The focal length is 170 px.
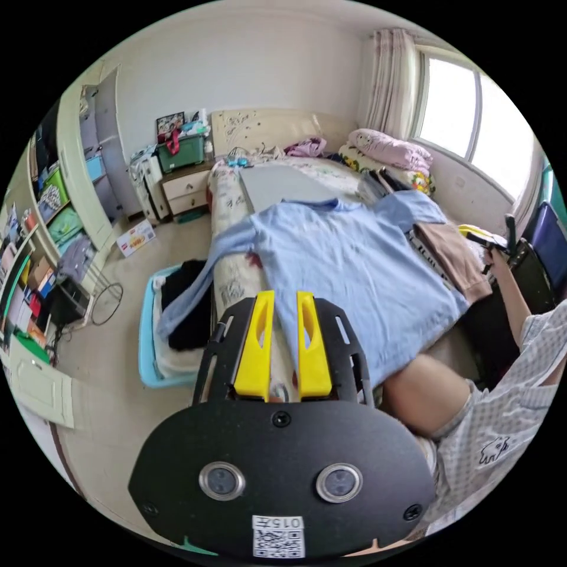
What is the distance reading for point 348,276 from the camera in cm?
38.2

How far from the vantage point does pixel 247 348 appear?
0.077 meters

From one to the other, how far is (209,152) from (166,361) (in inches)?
72.67

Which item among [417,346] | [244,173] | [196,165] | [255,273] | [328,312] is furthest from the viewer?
[196,165]

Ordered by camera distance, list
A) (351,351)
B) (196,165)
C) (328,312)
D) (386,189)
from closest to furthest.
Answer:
(351,351) < (328,312) < (386,189) < (196,165)

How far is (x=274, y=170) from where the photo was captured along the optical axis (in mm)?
1027

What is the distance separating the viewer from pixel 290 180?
0.868 m

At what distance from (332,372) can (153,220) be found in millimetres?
1964

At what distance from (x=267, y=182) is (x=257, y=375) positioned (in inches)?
39.72

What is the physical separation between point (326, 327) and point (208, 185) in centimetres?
159.2

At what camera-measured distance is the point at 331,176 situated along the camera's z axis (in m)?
1.007

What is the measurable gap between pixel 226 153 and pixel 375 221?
173.2 cm

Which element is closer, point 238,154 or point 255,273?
point 255,273

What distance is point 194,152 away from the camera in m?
1.094

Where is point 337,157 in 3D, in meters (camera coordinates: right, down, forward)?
(0.553, -1.421, 1.425)

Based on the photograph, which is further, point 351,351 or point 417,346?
point 417,346

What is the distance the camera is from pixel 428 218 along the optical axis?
0.527 meters

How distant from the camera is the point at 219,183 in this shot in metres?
0.883

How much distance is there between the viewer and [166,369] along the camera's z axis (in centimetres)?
43.5

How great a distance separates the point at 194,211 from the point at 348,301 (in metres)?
1.640

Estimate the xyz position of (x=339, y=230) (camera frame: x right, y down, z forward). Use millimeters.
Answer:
(173, -186, 506)

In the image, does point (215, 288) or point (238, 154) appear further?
point (238, 154)

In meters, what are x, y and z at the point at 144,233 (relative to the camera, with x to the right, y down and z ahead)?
(-1.289, -0.498, 1.124)
